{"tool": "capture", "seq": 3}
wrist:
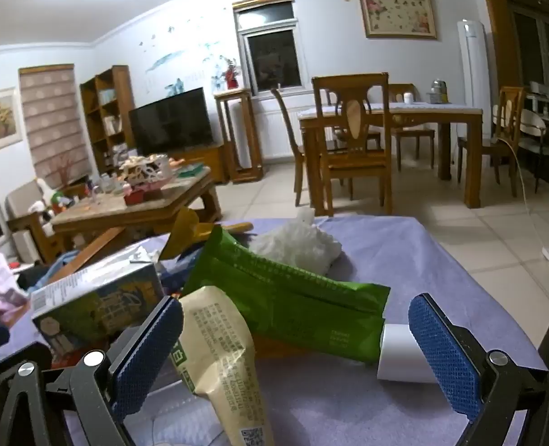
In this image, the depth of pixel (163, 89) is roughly 332 centimetres.
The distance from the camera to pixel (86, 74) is 304 centimetres.
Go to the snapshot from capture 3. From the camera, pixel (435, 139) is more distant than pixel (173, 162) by 71 centimetres.
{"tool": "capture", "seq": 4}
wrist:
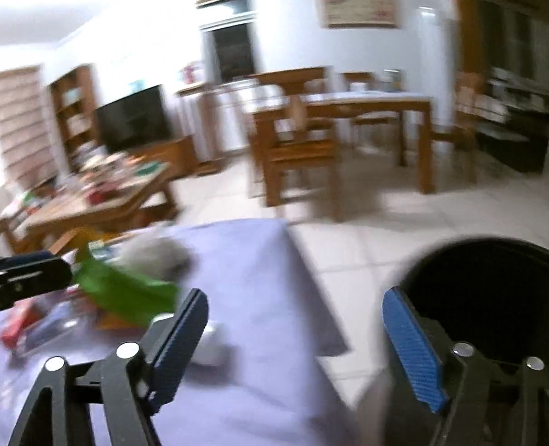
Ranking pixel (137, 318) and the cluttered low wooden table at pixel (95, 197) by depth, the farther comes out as the cluttered low wooden table at pixel (95, 197).
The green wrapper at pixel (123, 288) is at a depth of 23 centimetres.
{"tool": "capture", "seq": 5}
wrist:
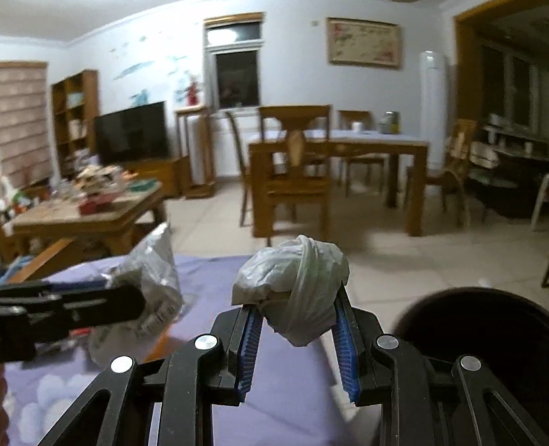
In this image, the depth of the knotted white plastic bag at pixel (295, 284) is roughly 11 centimetres.
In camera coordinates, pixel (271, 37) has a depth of 298 centimetres.
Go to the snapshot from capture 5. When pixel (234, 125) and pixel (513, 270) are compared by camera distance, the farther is pixel (234, 125).
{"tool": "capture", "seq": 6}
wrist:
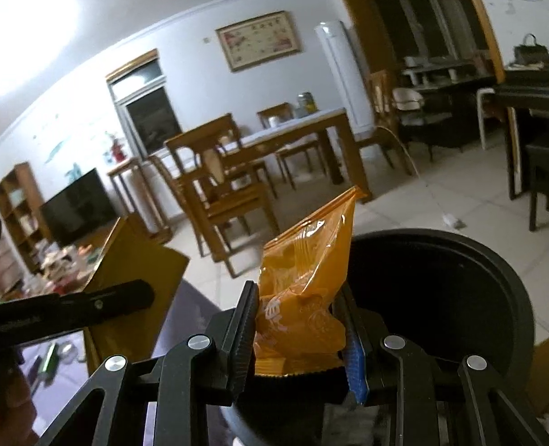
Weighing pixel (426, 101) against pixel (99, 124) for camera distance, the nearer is pixel (426, 101).
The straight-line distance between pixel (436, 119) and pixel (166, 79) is 319 centimetres.
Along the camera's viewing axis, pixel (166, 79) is 307 centimetres out.
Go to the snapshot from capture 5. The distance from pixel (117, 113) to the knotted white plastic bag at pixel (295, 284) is 391 centimetres.
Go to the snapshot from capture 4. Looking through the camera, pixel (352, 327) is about 107 centimetres away.
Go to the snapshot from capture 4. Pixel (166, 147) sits 315 centimetres from the camera.
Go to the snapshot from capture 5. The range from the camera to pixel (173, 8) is 276 centimetres.
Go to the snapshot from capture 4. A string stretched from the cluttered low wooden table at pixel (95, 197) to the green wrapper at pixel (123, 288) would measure 180 centimetres.
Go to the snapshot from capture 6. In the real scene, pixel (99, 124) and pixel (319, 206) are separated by 304 centimetres, point to point.
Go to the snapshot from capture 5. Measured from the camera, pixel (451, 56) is 269 centimetres away.
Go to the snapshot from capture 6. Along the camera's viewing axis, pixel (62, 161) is 302 centimetres out.
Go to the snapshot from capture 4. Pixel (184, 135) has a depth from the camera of 321 centimetres.
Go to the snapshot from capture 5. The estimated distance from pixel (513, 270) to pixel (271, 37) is 358 centimetres.
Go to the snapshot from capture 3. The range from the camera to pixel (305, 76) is 314 centimetres.
